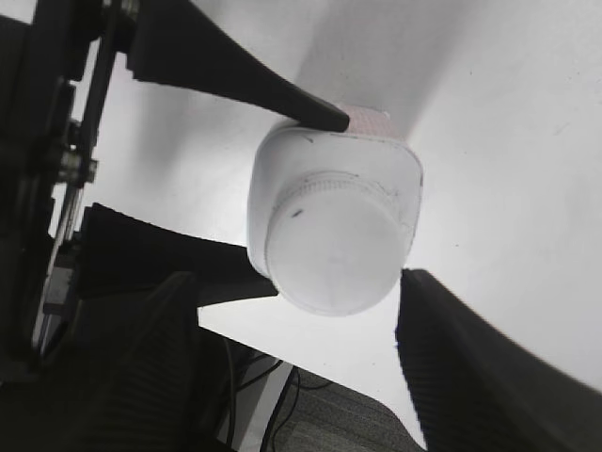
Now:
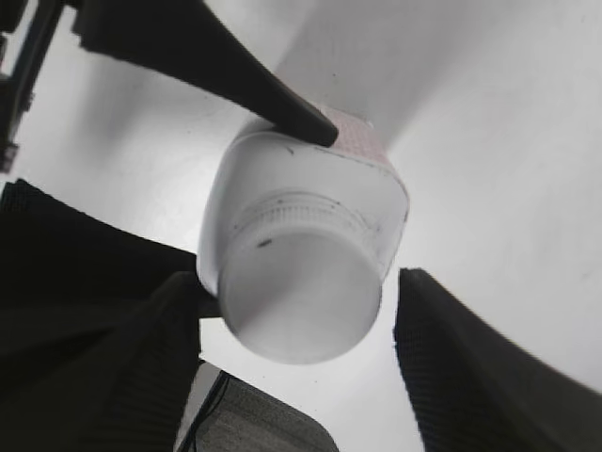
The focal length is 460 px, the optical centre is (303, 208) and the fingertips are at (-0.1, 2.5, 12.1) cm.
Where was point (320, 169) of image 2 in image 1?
[338, 151]
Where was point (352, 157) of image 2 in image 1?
[364, 137]
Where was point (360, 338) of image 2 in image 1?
[391, 287]
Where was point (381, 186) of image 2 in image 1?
[393, 158]
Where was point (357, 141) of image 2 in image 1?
[370, 125]
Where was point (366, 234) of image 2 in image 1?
[386, 198]
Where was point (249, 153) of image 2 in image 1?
[275, 147]
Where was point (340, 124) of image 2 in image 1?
[354, 114]
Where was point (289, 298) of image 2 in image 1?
[324, 256]
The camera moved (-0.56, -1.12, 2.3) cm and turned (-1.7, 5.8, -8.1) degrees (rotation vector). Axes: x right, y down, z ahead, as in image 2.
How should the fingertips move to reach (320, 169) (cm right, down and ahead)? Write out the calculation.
In image 1: (338, 151)
Lens distortion: small
With the camera's turn undone = (338, 151) rotated by (1.7, -5.8, 8.1) degrees = (300, 140)
Shift in y = 140 - 169 = -29 px
Pixels from centre = 140 - 208 = -68 px
Depth = (focal length · move down - pixels from centre · move ahead) / shift = (460 · (-1.12) - (-68) · 2.3) / (-29) = (-515.2 - (-156.4)) / (-29) = -358.8 / (-29) = 12.4 cm
Right of the camera = (x - centre x) · depth / focal length = (320 - 303) · 12.4 / 460 = 0.5 cm
Down from the camera = (y - centre y) · depth / focal length = (169 - 208) · 12.4 / 460 = -1.1 cm
From the fingertips = (right, down, depth) - fingertips = (0.5, -1.1, 12.4) - (-0.1, 2.5, 12.1) = (0.6, -3.6, 0.3) cm
If I closed now, would that point be between the fingertips? no
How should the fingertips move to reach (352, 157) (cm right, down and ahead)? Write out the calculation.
In image 1: (364, 137)
Lens distortion: small
With the camera's turn undone = (364, 137) rotated by (1.7, -5.8, 8.1) degrees = (328, 130)
Shift in y = 130 - 157 = -27 px
Pixels from centre = 130 - 208 = -78 px
Depth = (focal length · move down - pixels from centre · move ahead) / shift = (460 · (-1.12) - (-78) · 2.3) / (-27) = (-515.2 - (-179.4)) / (-27) = -335.8 / (-27) = 12.4 cm
Right of the camera = (x - centre x) · depth / focal length = (352 - 303) · 12.4 / 460 = 1.3 cm
Down from the camera = (y - centre y) · depth / focal length = (157 - 208) · 12.4 / 460 = -1.4 cm
From the fingertips = (right, down, depth) - fingertips = (1.3, -1.4, 12.4) - (-0.1, 2.5, 12.1) = (1.4, -3.9, 0.3) cm
If I closed now, would that point be between the fingertips? no
